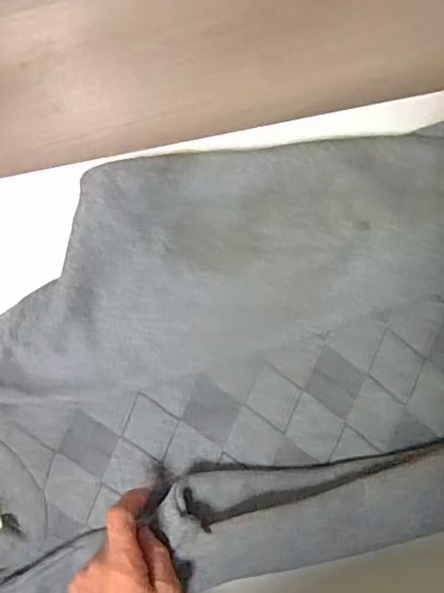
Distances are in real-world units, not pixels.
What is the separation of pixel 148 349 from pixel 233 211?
0.140 metres

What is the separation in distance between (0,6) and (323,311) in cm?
71.9

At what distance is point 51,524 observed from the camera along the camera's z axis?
51.5 cm

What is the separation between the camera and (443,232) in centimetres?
47.7

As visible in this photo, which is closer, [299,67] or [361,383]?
[361,383]

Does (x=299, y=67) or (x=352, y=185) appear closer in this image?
(x=352, y=185)

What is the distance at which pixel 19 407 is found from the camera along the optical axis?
1.660ft

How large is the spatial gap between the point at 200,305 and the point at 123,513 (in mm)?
186

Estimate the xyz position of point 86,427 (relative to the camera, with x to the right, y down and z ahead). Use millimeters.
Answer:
(-124, 122, 514)

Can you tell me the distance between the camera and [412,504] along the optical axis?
0.442m

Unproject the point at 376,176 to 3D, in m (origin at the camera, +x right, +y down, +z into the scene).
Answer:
(0.126, -0.094, 0.470)

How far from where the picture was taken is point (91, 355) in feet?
1.653

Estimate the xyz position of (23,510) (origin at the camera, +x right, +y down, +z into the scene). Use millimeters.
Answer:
(-185, 200, 515)

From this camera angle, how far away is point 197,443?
1.680 feet

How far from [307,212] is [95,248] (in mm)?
177

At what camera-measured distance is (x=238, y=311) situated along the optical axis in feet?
1.653

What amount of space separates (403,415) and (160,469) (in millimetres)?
231

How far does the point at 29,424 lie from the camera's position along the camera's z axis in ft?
1.664

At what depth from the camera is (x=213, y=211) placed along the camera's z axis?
0.491 meters

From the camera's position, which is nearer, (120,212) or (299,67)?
(120,212)

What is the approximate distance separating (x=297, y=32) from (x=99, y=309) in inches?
27.43
